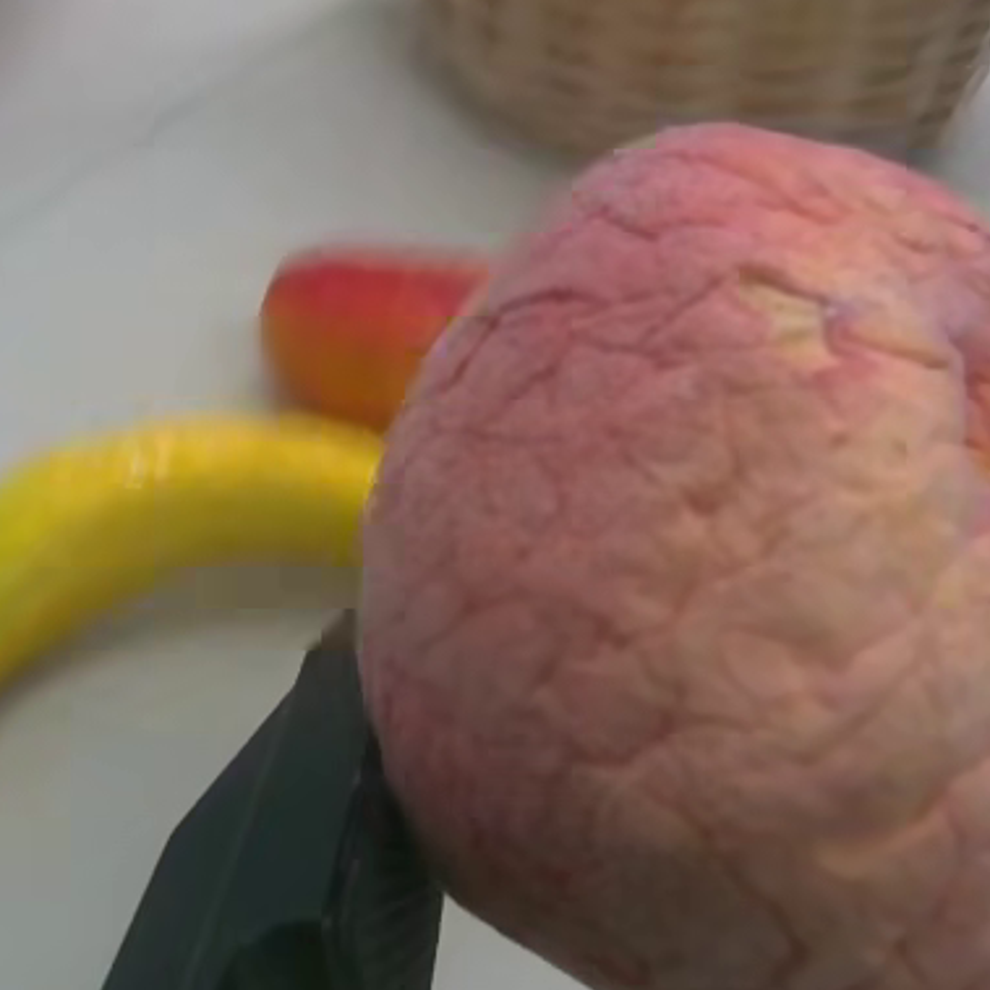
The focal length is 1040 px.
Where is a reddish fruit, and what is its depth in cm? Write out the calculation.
Pixel: (348, 322)
Edge pixels: (298, 400), (398, 249)
Size in the image = √((398 - 298)² + (400 - 249)²) = 181 px
Real size ≈ 4.1 cm
Distance from the camera = focal length · real size / size in the image = 1040 · 4.1 / 181 = 23.6 cm
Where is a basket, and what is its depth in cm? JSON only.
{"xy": [604, 22], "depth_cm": 27.4}
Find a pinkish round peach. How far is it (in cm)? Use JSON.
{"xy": [756, 656], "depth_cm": 5.4}
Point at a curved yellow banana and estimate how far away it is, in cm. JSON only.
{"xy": [97, 518], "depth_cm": 19.2}
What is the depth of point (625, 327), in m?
0.061
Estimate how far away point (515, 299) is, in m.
0.067
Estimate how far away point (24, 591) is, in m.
0.190
